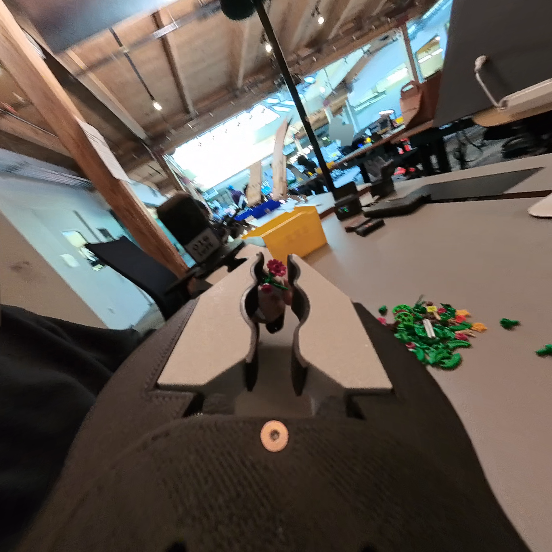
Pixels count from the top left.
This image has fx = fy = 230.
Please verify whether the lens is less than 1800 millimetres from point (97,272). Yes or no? No.
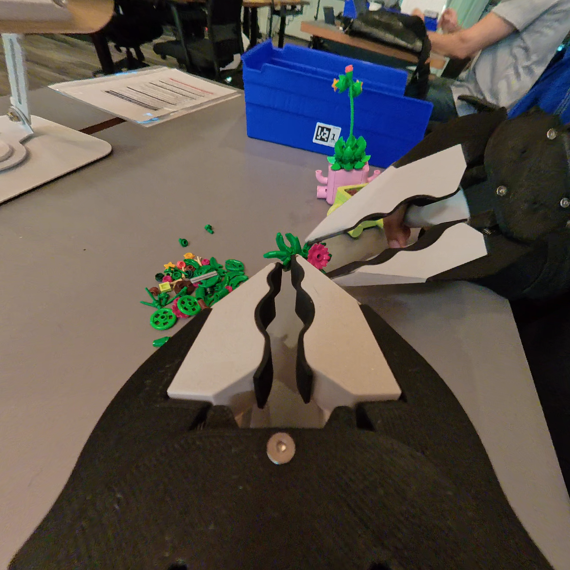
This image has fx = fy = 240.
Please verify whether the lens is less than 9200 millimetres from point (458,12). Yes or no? Yes.
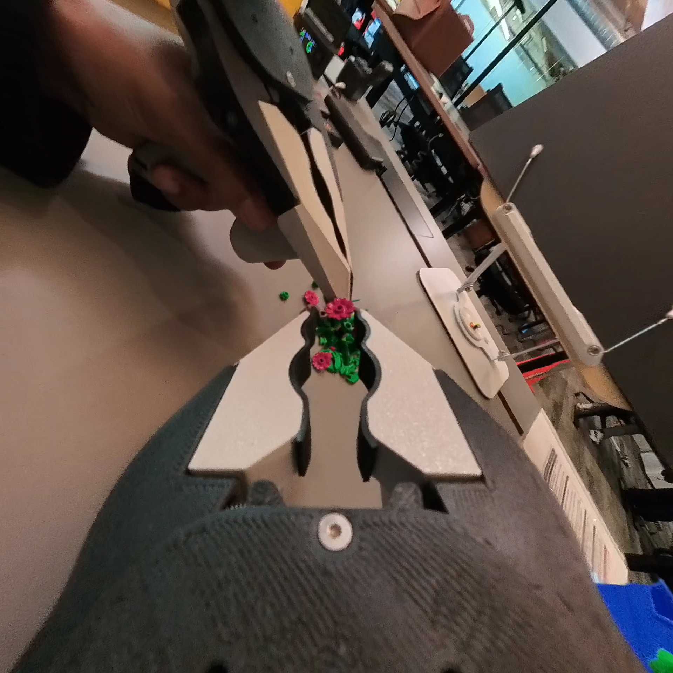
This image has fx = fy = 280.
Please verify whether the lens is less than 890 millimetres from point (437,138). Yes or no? No.
